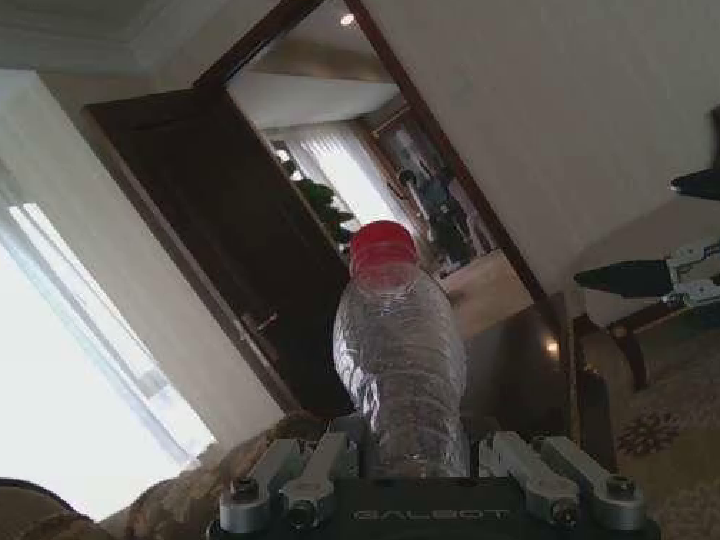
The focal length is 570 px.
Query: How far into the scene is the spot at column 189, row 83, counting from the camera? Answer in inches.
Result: approx. 113.0 inches
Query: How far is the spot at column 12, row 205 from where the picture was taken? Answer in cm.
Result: approx. 295.7 centimeters
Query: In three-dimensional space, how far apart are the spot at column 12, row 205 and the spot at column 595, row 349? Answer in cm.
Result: approx. 295.4 centimeters
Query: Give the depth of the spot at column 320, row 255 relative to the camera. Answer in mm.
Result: approx. 2811 millimeters
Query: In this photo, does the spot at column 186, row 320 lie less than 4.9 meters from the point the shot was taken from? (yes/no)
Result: yes
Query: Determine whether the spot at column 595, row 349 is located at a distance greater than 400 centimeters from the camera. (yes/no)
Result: no
